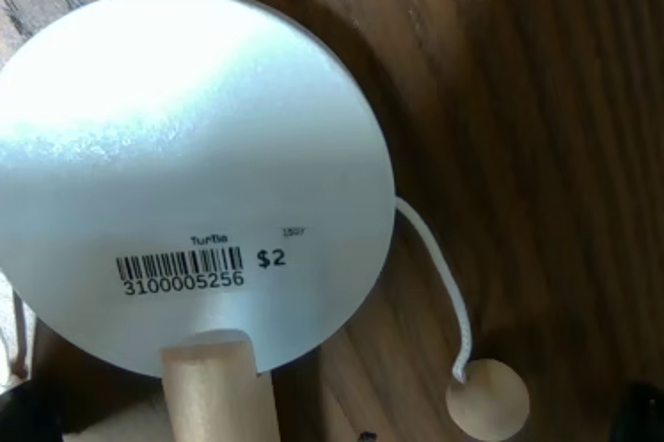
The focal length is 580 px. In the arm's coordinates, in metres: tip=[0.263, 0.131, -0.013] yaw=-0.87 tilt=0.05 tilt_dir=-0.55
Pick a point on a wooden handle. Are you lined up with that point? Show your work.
Wooden handle: at (219, 396)
Where the gripper would land: (320, 405)
Error right in the picture ≈ -0.015 m
Error up in the picture ≈ 0.015 m
Picture right, in the arm's axes = (cos(yaw), sin(yaw)) = (cos(-0.87), sin(-0.87)) = (0.645, -0.764)
Picture up, in the arm's axes = (-sin(yaw), cos(yaw)) = (0.764, 0.645)
Move = error right × picture right + error up × picture up = -0.015 × (0.645, -0.764) + 0.015 × (0.764, 0.645) = (0.002, 0.021) m
New position = tip + move = (0.263, 0.131) + (0.002, 0.021) = (0.265, 0.152) m
Length of the move = √(0.002² + 0.021²) = 0.021 m
Lined up (within 0.02 m)? 0.021 ≥ 0.02, so no
